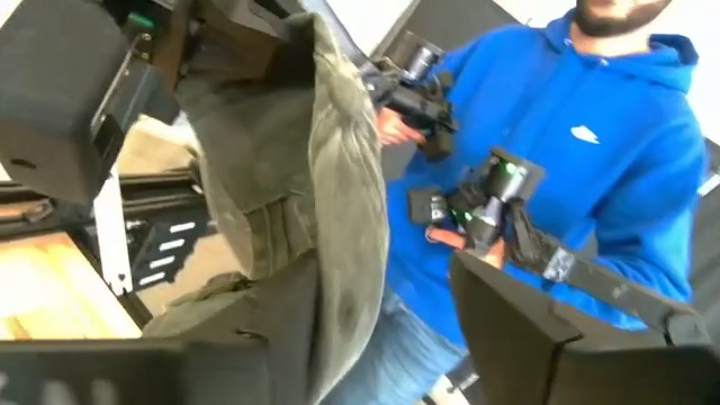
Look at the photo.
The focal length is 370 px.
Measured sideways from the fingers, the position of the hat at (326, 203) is 0.020 m left.
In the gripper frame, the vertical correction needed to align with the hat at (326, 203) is 0.021 m up.
